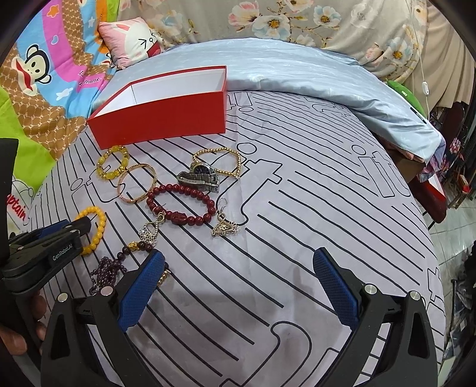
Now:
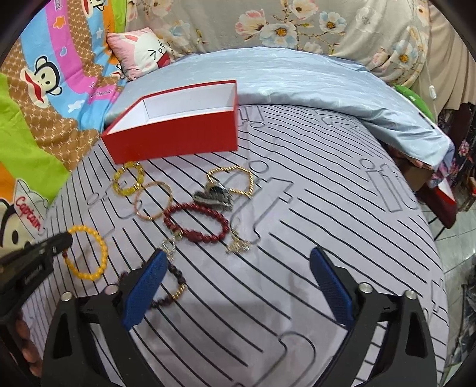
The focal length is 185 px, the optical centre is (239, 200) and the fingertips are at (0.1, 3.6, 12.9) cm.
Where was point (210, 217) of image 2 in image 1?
[195, 199]
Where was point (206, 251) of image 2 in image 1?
[191, 234]
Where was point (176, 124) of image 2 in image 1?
[163, 105]
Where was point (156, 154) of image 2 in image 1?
[142, 137]
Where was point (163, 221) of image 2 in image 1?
[146, 203]
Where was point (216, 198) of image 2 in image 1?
[201, 179]
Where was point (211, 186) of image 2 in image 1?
[196, 166]
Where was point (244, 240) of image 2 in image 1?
[231, 222]
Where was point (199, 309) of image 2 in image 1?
[184, 298]
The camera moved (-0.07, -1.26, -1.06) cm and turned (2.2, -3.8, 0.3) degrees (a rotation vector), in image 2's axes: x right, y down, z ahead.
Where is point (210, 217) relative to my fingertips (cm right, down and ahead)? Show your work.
Same point in image 1: (195, 199)
Lens distortion: small
Without the rotation = (195, 199) rotated by (-2.2, 3.8, -0.3) degrees = (208, 206)
Parallax in y = 206 − 217 = -11 px
Pixels from centre = 206 − 200 = 6 px
Depth = (focal length × move down − pixels from centre × move ahead) / parallax = (185 × (-1.26) − 6 × (-1.06)) / (-11) = (-233.1 − (-6.36)) / (-11) = -226.74 / (-11) = 20.6 cm
Right of the camera = (x − centre x) × depth / focal length = (210 − 239) × 20.6 / 185 = -3.2 cm
Down from the camera = (y − centre y) × depth / focal length = (217 − 200) × 20.6 / 185 = 1.9 cm
Offset = (right, down, depth) − fingertips = (-3.2, 1.9, 20.6) − (0.1, 3.6, 12.9) = (-3.3, -1.7, 7.7) cm
Would the fingertips close on that exact spot? no
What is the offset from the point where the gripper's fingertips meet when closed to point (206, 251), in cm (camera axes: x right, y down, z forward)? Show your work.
Same point in image 1: (191, 234)
Lens distortion: too large to triangulate
Estimated depth ≈ 17.5 cm
Right of the camera ≈ -3.2 cm
Down from the camera ≈ 5.1 cm
Offset = (right, down, depth) − fingertips = (-3.2, 5.1, 17.5) − (0.1, 3.6, 12.9) = (-3.3, 1.5, 4.6) cm
Would the fingertips close on that exact spot? no
